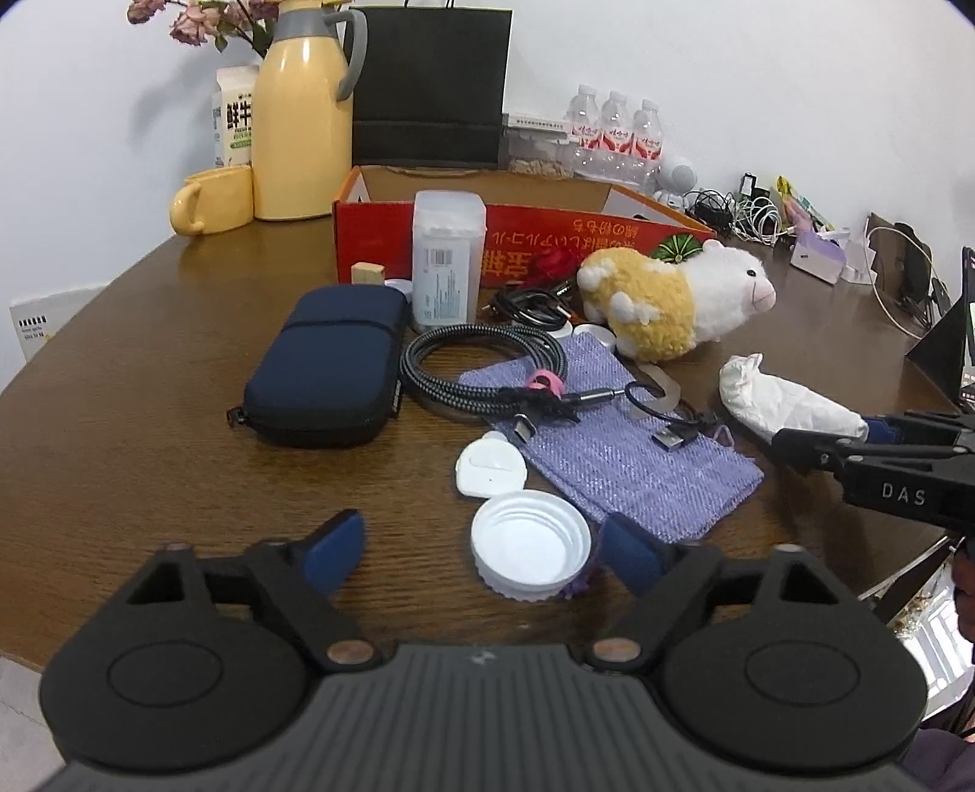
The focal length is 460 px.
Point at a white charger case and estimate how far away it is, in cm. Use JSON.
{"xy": [490, 468], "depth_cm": 18.3}
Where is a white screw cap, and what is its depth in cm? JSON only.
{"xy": [530, 551], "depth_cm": 14.9}
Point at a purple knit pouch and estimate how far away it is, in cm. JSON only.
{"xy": [640, 463], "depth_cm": 20.1}
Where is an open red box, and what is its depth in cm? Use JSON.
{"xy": [549, 240], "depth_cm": 33.6}
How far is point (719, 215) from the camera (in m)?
0.76
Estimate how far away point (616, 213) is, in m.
0.53
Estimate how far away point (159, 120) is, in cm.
56.3
